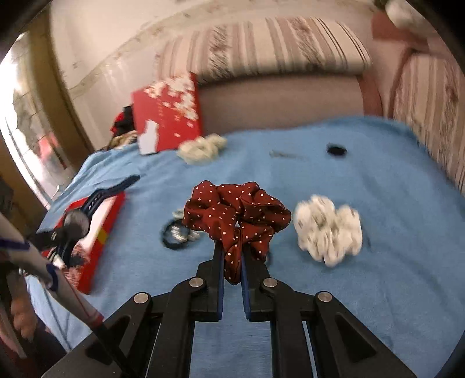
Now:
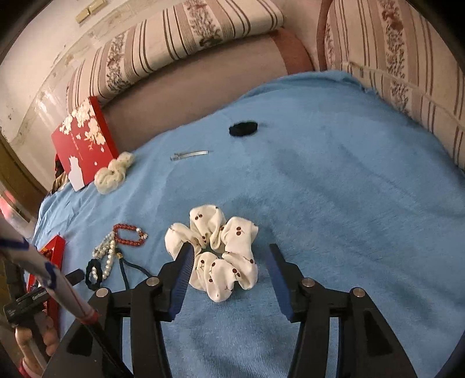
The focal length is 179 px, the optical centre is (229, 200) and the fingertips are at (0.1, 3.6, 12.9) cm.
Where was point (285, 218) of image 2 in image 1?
[372, 221]
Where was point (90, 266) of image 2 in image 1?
[168, 225]
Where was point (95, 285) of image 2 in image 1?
[175, 245]
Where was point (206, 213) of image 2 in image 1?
[326, 203]
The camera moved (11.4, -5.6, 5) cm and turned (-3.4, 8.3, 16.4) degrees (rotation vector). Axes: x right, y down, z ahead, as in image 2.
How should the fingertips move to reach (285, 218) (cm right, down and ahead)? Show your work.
Match in image 1: (372, 221)
Lens distortion: too large to triangulate
Depth by eye ≈ 17.5 cm
Right of the camera ≈ 5.7 cm
Down from the camera ≈ 1.8 cm
Offset = (right, down, depth) - fingertips = (5.7, 1.8, 17.5) - (0.1, 3.6, 12.9) = (5.6, -1.8, 4.6) cm
Between the fingers? no
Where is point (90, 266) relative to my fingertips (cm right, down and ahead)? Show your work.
Match in image 1: (168, 225)
Lens distortion: too large to triangulate
Depth by eye ≈ 21.4 cm
Right of the camera ≈ -23.1 cm
Down from the camera ≈ 11.1 cm
Offset = (right, down, depth) - fingertips = (-23.1, 11.1, 21.4) - (0.1, 3.6, 12.9) = (-23.2, 7.5, 8.5) cm
Between the fingers? no
